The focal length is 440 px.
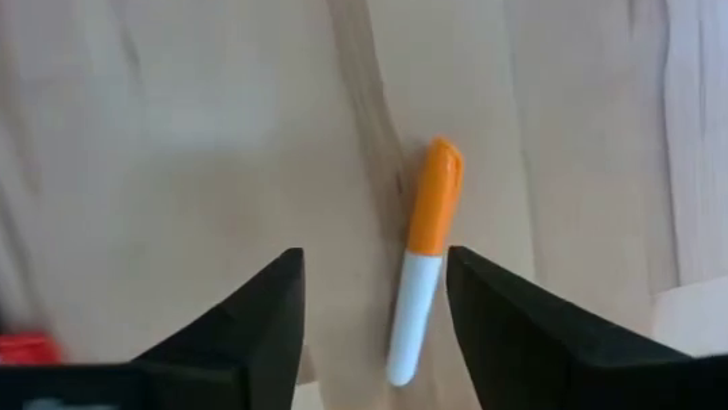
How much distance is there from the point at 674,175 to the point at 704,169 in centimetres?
1.2

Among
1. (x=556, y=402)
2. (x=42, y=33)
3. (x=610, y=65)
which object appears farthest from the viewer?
(x=610, y=65)

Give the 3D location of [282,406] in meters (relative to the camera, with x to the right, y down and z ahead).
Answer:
(-0.015, 0.037, 0.080)

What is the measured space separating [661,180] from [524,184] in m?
0.053

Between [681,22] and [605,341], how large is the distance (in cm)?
14.1

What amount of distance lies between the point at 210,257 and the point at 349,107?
6.9 cm

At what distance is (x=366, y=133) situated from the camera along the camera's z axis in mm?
148

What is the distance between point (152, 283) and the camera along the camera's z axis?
0.148 m

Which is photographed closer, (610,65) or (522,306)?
(522,306)

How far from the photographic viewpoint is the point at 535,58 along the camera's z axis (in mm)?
150

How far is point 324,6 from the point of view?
137 millimetres

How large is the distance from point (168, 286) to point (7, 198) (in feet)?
0.190

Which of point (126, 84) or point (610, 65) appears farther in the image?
point (610, 65)

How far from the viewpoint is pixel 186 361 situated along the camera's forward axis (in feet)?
0.181

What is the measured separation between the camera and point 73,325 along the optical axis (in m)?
0.148

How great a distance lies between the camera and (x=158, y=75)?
0.135m

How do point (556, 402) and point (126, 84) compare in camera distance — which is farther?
point (126, 84)

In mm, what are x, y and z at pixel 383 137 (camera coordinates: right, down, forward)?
(6, -23, 149)

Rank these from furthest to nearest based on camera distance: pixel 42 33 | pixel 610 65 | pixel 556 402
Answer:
pixel 610 65
pixel 42 33
pixel 556 402

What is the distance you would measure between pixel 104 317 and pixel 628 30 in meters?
0.204

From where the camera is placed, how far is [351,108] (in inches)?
5.72

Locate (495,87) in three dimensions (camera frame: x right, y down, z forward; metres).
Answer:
(0.044, -0.040, 0.150)

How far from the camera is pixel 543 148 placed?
0.516 ft
